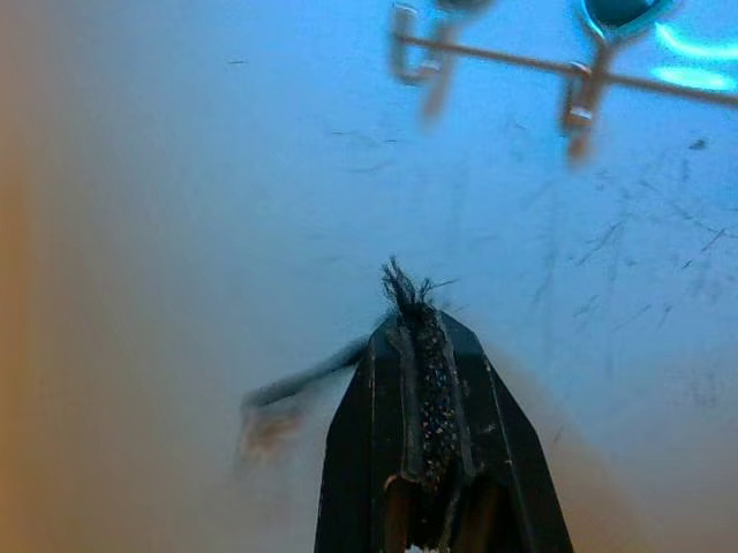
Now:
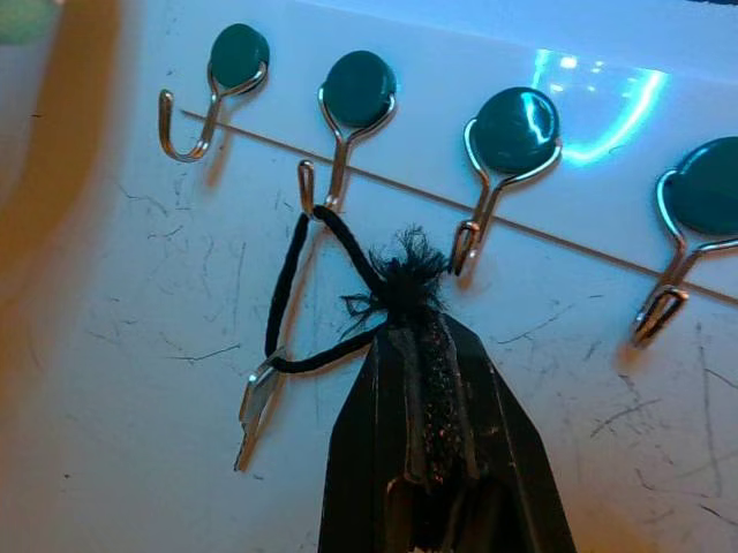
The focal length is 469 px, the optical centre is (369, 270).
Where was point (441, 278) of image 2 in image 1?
moved
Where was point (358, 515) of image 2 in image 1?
on the gripper
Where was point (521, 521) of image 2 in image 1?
on the gripper
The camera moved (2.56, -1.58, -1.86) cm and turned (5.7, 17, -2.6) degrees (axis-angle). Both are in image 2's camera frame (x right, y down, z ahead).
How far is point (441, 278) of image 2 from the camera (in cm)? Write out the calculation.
In image 1: it moved, so can't triangulate
Depth: about 11.6 cm
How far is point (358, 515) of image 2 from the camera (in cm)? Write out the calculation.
In image 1: it moves with the camera, so can't triangulate
Depth: about 6.3 cm
